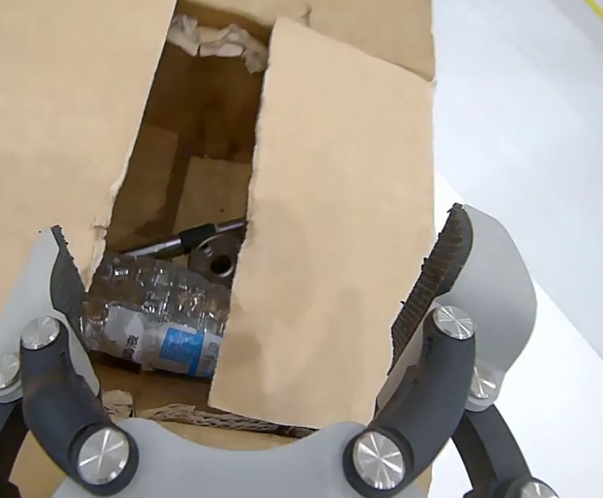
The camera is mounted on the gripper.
[INFO] the point at [65, 130] camera depth: 0.17 metres.
[INFO] farther target (the point at [561, 169], the point at [348, 254]): The point at [561, 169].
[INFO] dist the point at [369, 226] to the point at [485, 183]: 1.34 metres.
